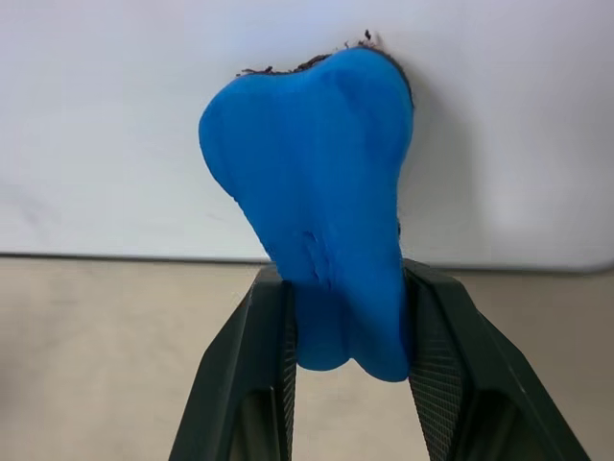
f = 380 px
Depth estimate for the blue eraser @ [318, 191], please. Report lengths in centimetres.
7.3 cm

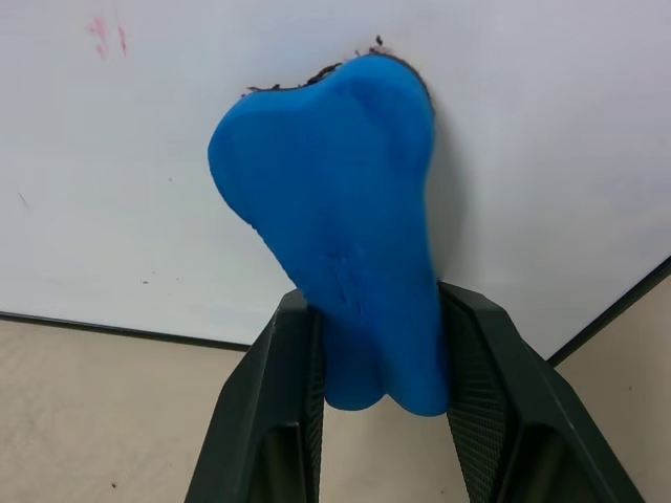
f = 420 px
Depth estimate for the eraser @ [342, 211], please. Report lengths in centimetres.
7.0 cm

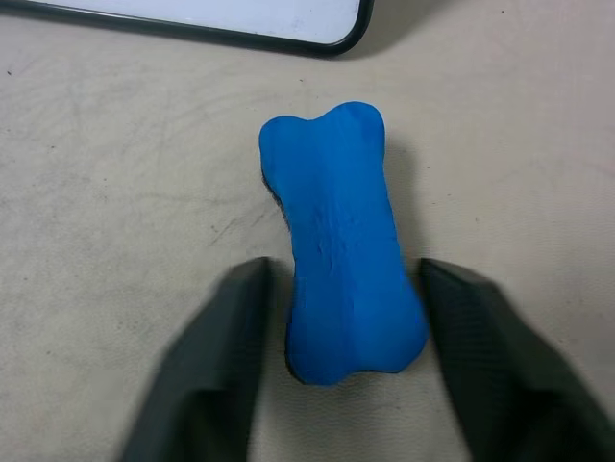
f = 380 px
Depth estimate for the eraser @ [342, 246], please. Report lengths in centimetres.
9.5 cm

